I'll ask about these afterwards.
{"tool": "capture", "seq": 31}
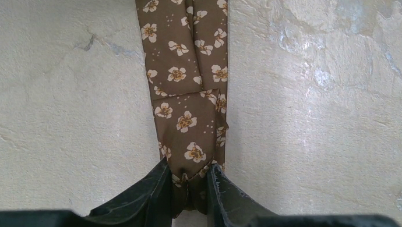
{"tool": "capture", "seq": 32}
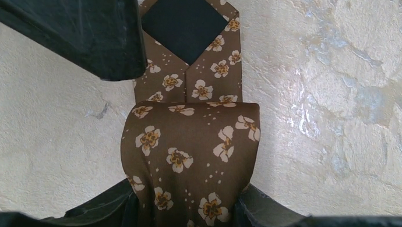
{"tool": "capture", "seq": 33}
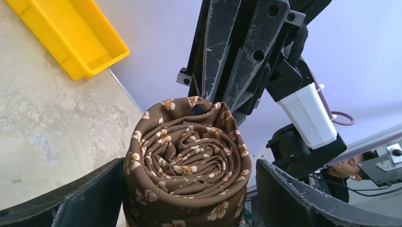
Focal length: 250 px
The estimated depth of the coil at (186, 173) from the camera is 10.7 centimeters.
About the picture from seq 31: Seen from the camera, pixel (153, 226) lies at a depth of 8.5 centimeters.
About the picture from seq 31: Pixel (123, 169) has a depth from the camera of 15.8 centimeters.
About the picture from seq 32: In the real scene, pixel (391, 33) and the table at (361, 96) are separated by 4.7 centimeters, point to point.
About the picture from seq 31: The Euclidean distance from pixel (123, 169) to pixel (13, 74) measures 9.9 centimeters.
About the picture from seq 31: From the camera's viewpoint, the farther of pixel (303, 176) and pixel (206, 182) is pixel (303, 176).
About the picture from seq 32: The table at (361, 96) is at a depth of 16.0 centimeters.
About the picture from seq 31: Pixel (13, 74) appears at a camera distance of 16.9 centimeters.
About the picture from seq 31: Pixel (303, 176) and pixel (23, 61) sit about 19.7 centimeters from each other.
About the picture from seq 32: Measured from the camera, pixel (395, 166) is 15.6 centimeters away.
